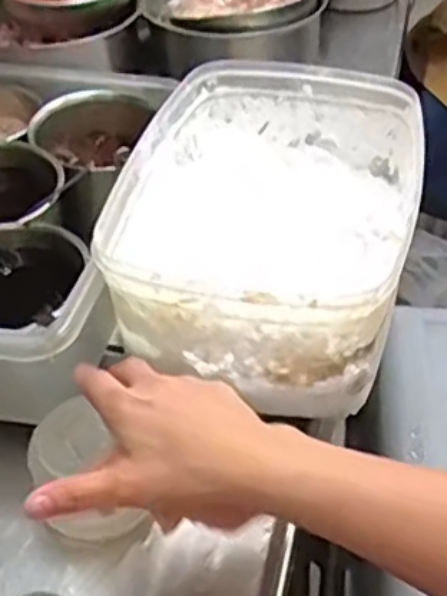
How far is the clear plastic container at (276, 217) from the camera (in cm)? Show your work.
Endpoints: (257, 61), (257, 411)
True size ≈ 27.5 cm
Size in the image = 411 − 61 = 350 px
Focal length ≈ 800 px
Depth = focal length × true size ÷ size in the image = 800 × 27.5 ÷ 350 = 62.9 cm
